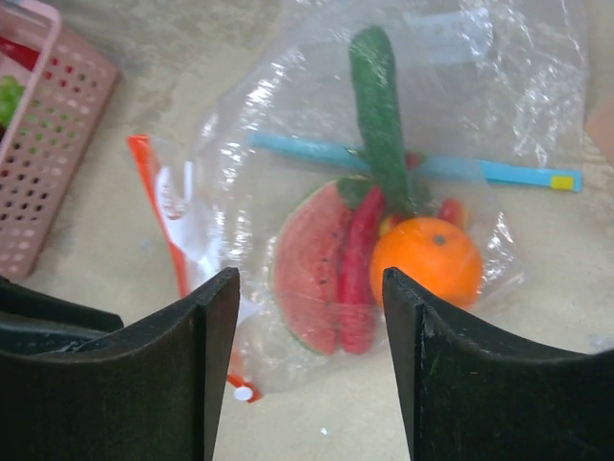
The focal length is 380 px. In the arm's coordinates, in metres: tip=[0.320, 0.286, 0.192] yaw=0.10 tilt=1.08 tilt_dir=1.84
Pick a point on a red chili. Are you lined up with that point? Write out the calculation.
Red chili: at (357, 303)
Spot straight below the gripper: (371, 284)
Offset right in the picture ~ -0.012 m
Offset up in the picture ~ -0.014 m
Picture right, in the arm's axes = (cos(yaw), sin(yaw)) = (cos(0.10), sin(0.10)) = (0.995, 0.100)
Picture up, in the arm's axes = (-sin(yaw), cos(yaw)) = (-0.100, 0.995)
Move = offset right * picture right + offset up * picture up = -0.012 * (0.995, 0.100) + (-0.014) * (-0.100, 0.995) = (-0.011, -0.015) m
Goal = tip + move = (0.320, 0.286) + (-0.011, -0.015) = (0.309, 0.271) m
Distance to move = sqrt((-0.011)**2 + (-0.015)**2) = 0.019 m
Lined up (within 0.02 m)? 0.019 < 0.02, so yes
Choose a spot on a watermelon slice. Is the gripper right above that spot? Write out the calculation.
Watermelon slice: at (312, 235)
Spot straight below the gripper: (371, 284)
Offset right in the picture ~ -0.049 m
Offset up in the picture ~ 0.041 m
Picture right, in the arm's axes = (cos(yaw), sin(yaw)) = (cos(0.10), sin(0.10)) = (0.995, 0.100)
Picture up, in the arm's axes = (-sin(yaw), cos(yaw)) = (-0.100, 0.995)
Move = offset right * picture right + offset up * picture up = -0.049 * (0.995, 0.100) + 0.041 * (-0.100, 0.995) = (-0.053, 0.036) m
Goal = tip + move = (0.320, 0.286) + (-0.053, 0.036) = (0.267, 0.322) m
Distance to move = sqrt((-0.053)**2 + 0.036**2) = 0.064 m
Lined up (within 0.02 m)? 0.064 >= 0.02, so no
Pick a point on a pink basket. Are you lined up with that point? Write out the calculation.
Pink basket: at (71, 81)
Spot straight below the gripper: (371, 284)
Offset right in the picture ~ -0.289 m
Offset up in the picture ~ 0.206 m
Picture right, in the arm's axes = (cos(yaw), sin(yaw)) = (cos(0.10), sin(0.10)) = (0.995, 0.100)
Picture up, in the arm's axes = (-sin(yaw), cos(yaw)) = (-0.100, 0.995)
Move = offset right * picture right + offset up * picture up = -0.289 * (0.995, 0.100) + 0.206 * (-0.100, 0.995) = (-0.308, 0.176) m
Goal = tip + move = (0.320, 0.286) + (-0.308, 0.176) = (0.012, 0.462) m
Distance to move = sqrt((-0.308)**2 + 0.176**2) = 0.355 m
Lined up (within 0.02 m)? 0.355 >= 0.02, so no
